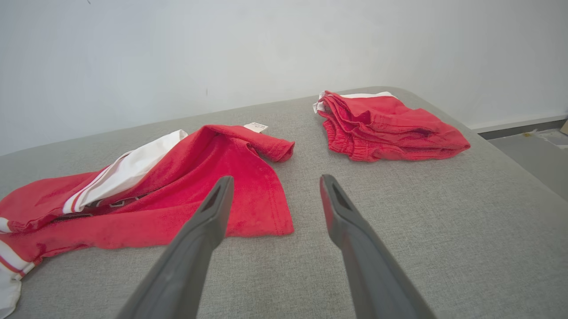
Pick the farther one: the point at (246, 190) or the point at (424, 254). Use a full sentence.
Given the point at (246, 190) and the point at (424, 254), the farther one from the lens is the point at (246, 190).
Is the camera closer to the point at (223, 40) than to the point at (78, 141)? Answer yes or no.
No.
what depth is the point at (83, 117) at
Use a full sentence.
The photo places the point at (83, 117) at a depth of 59.4 centimeters.
